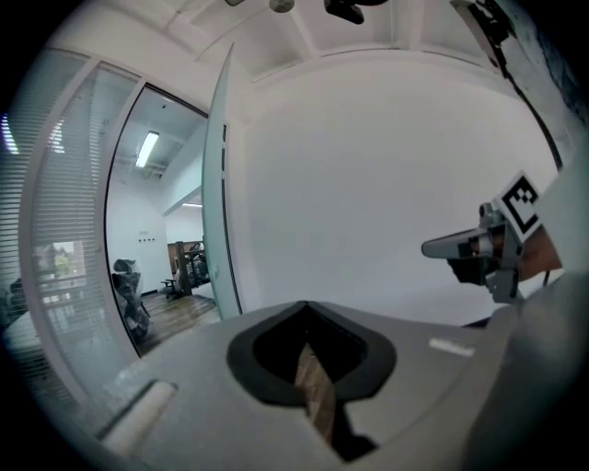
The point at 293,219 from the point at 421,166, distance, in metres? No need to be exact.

Roughly 1.07 metres.

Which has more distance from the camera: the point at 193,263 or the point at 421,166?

Looks like the point at 193,263.

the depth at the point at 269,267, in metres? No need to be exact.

Its depth is about 1.21 metres.

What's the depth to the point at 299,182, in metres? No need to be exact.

It's roughly 1.08 metres from the lens.

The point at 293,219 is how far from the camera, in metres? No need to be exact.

Its depth is about 1.11 metres.

